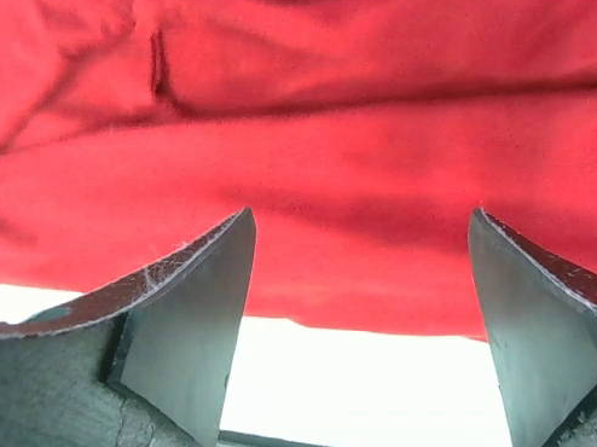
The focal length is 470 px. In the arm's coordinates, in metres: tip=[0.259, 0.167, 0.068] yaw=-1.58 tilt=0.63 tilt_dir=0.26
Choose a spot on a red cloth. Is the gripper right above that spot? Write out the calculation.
Red cloth: pixel (364, 54)
Where the gripper would land: (380, 184)
Gap right in the image ≈ -0.006 m
Gap up in the image ≈ 0.050 m
Image right, in the arm's axes = (cos(yaw), sin(yaw)) = (cos(-1.58), sin(-1.58)) = (-0.009, -1.000)
Image up, in the arm's axes = (-sin(yaw), cos(yaw)) = (1.000, -0.009)
Move = gap right × image right + gap up × image up = -0.006 × (-0.009, -1.000) + 0.050 × (1.000, -0.009) = (0.050, 0.006) m
New position = tip + move = (0.259, 0.167) + (0.050, 0.006) = (0.309, 0.173) m
Length of the move = √(0.050² + 0.006²) = 0.050 m
Lined up (within 0.02 m)? 0.050 ≥ 0.02, so no
